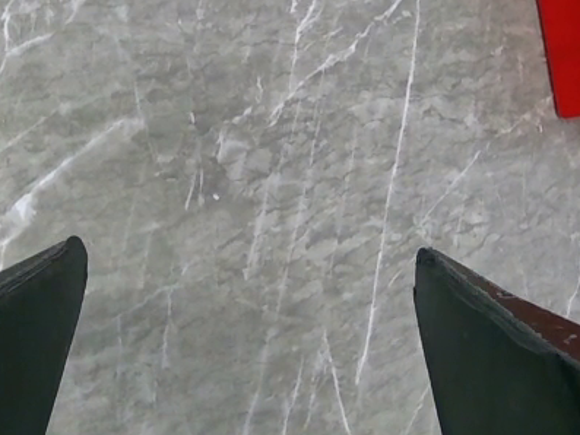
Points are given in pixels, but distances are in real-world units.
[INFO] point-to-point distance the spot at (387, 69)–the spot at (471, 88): 9.0 cm
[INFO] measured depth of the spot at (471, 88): 50.2 cm
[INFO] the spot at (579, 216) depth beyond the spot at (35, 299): 43.9 cm
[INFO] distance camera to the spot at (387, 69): 46.1 cm
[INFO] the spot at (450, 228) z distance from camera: 48.2 cm
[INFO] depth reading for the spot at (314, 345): 41.7 cm
